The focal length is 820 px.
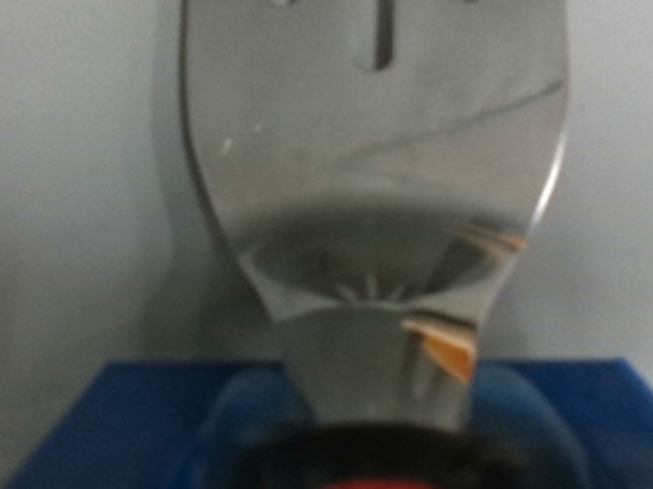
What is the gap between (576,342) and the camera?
0.301ft

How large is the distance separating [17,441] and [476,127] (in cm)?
6.2

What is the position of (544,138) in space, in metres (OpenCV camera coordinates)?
(0.024, -0.012, 0.092)

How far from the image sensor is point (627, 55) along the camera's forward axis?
96mm

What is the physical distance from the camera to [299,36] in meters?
0.093

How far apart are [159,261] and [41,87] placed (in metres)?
0.025

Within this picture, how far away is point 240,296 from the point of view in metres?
0.093

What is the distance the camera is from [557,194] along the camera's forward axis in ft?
0.309

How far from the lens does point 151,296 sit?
9.3 centimetres

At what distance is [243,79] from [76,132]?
2.1 cm

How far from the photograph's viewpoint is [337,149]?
0.298 feet

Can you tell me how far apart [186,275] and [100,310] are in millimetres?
10

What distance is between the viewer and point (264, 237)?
0.291 ft

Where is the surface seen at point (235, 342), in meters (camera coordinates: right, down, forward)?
(-0.010, 0.011, 0.092)

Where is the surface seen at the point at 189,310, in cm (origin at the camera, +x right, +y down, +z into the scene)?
(-1.5, 0.7, 9.3)

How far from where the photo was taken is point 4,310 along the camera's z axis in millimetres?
93
